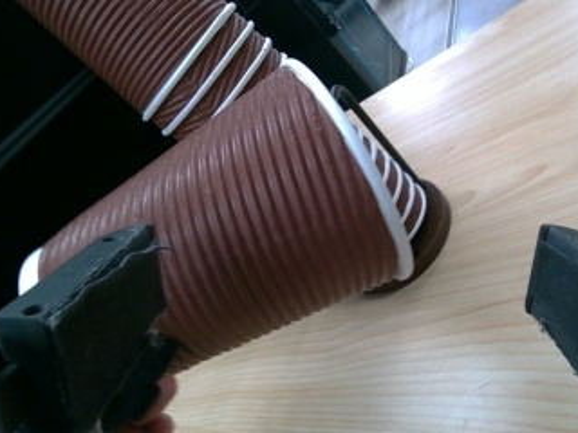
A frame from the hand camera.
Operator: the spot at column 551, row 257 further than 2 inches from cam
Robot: yes
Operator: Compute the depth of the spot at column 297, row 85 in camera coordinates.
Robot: 4.5 inches
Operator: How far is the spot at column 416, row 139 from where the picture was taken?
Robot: 15.2 inches
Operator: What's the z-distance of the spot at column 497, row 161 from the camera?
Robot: 11.2 inches
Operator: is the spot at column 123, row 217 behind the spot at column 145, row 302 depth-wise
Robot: yes
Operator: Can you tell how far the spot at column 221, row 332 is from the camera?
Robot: 4.8 inches
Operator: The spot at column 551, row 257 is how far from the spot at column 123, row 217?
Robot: 4.6 inches
